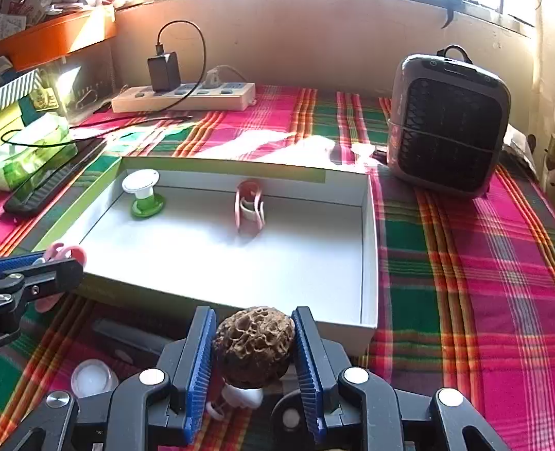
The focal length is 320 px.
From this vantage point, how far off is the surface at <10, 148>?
30.7 cm
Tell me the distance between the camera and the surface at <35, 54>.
39.8 cm
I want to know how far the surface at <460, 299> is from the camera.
20.1 cm
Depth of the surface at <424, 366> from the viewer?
16.6 cm
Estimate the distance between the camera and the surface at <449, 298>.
20.2 cm
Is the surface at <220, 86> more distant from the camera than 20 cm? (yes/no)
yes
